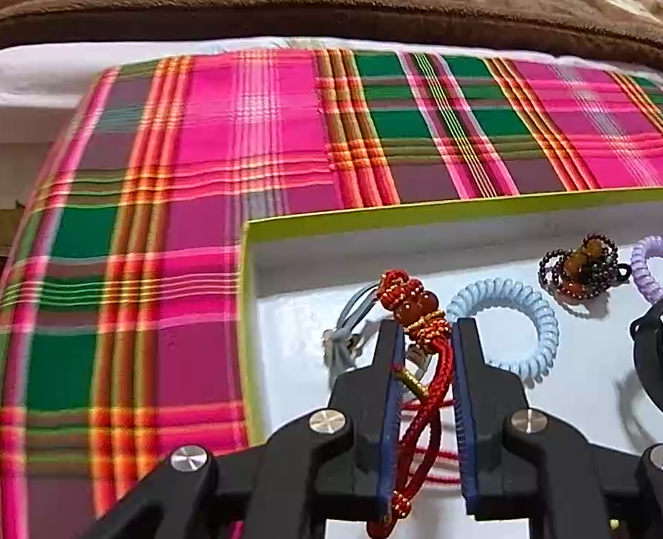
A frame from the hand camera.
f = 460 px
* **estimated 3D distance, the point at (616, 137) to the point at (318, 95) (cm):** 23.7
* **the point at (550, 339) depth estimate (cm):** 19.2
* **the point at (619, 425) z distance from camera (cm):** 16.7
